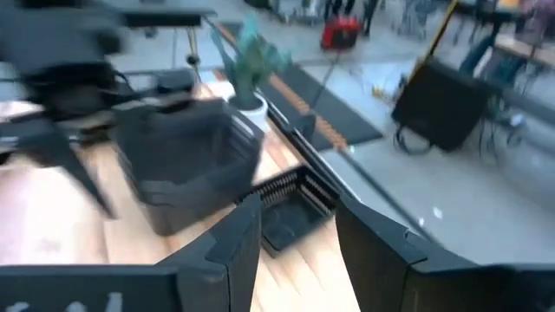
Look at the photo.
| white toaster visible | No. |
